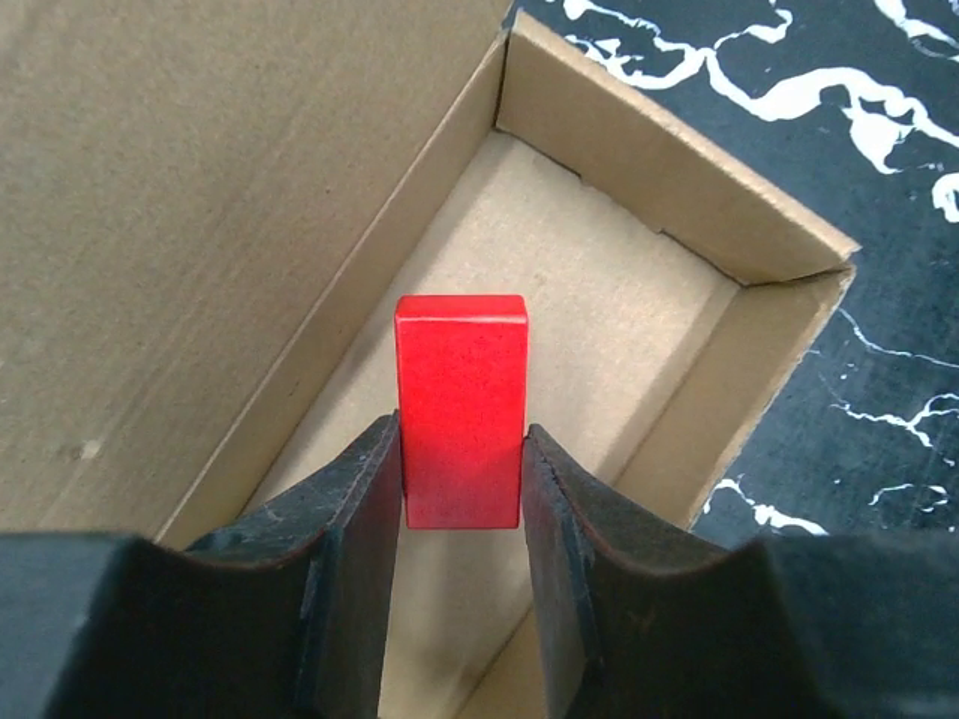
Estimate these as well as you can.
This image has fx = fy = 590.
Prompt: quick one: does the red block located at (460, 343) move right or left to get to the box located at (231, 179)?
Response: Left

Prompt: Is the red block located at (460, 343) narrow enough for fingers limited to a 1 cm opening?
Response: Nope

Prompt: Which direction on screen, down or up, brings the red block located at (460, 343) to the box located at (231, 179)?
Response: Up

